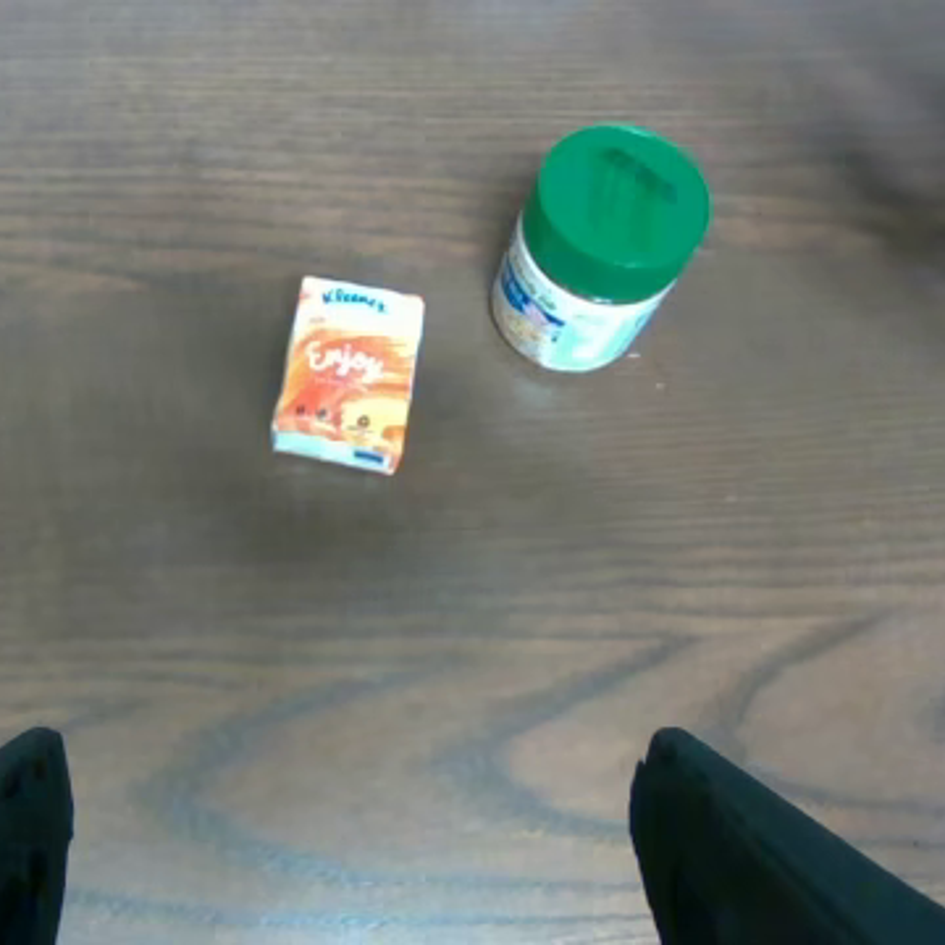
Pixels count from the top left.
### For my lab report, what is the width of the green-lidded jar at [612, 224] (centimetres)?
6.1 cm.

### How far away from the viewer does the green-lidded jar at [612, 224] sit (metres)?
0.310 m.

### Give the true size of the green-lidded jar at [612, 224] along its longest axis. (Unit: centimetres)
9.9 cm.

